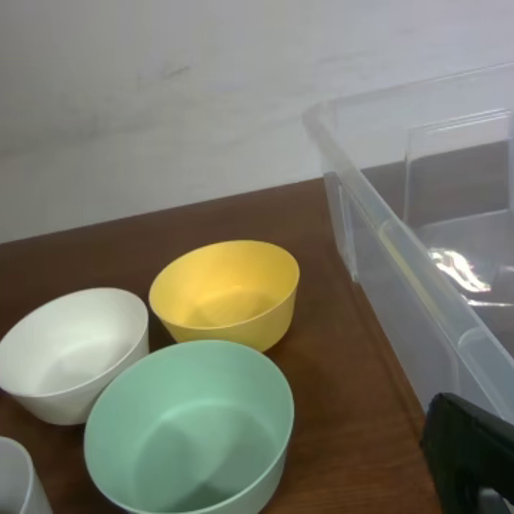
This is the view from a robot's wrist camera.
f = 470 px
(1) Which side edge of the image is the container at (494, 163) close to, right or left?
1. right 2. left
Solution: 1
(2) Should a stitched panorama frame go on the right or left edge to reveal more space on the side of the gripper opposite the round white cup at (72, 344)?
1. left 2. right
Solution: 2
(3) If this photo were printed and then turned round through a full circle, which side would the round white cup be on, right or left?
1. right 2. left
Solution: 2
